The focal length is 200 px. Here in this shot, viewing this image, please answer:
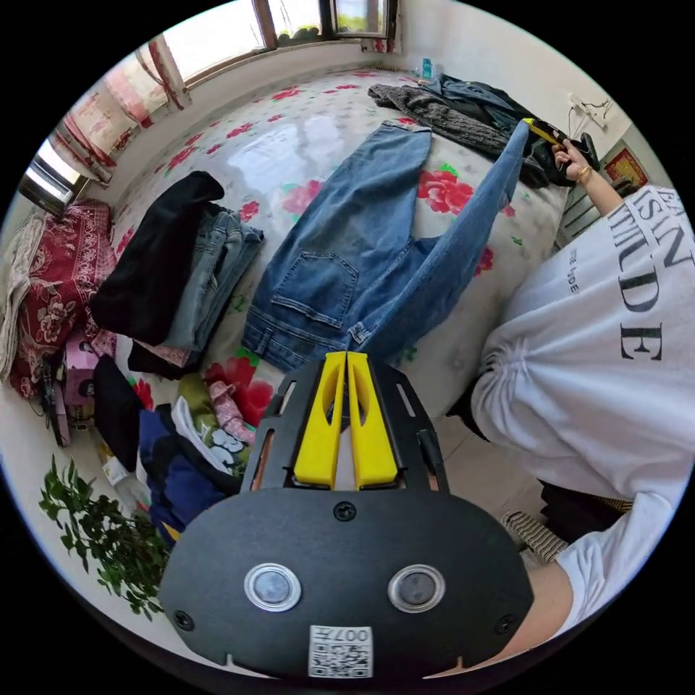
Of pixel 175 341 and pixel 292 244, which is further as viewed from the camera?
pixel 292 244

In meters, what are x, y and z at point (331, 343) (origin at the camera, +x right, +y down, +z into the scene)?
(-0.033, -0.021, 0.389)

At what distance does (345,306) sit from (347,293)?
0.027 metres

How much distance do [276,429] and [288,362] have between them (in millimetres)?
340

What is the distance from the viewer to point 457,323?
0.401 m

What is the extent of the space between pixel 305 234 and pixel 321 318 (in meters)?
0.200

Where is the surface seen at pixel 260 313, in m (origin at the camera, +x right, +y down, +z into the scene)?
(-0.187, -0.085, 0.401)

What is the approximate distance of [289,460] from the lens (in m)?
0.064

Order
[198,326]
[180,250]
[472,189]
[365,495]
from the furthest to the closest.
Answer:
[472,189] > [198,326] > [180,250] > [365,495]

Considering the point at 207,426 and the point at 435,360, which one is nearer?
the point at 207,426

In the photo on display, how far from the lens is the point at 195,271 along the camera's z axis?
29.9 centimetres

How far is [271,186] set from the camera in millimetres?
469

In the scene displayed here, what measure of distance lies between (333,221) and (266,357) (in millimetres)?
338

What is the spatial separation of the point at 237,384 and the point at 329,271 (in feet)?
1.042

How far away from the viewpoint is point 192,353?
1.210 feet

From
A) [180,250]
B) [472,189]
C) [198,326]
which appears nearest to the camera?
[180,250]

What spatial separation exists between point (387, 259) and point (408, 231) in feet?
0.302

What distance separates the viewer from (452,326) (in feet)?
1.315

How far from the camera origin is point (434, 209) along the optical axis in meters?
0.427

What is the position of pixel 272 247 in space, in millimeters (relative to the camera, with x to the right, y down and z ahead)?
(-189, -262, 443)

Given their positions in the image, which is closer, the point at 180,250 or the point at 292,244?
the point at 180,250

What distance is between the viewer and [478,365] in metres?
0.392

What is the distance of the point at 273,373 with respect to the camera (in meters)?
0.411
